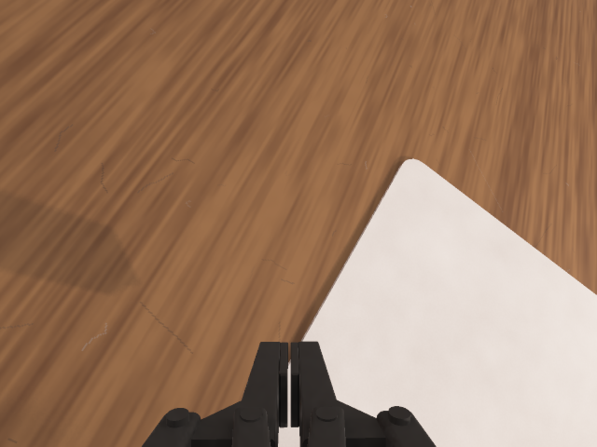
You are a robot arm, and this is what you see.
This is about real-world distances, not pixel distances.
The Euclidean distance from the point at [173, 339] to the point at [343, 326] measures 7.4 centimetres.
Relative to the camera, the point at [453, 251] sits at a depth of 22.0 centimetres.
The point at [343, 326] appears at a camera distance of 18.1 centimetres.
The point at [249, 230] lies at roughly 18.7 centimetres from the camera.
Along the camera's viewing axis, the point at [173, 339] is 15.8 centimetres out.
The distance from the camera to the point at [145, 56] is 20.4 centimetres.
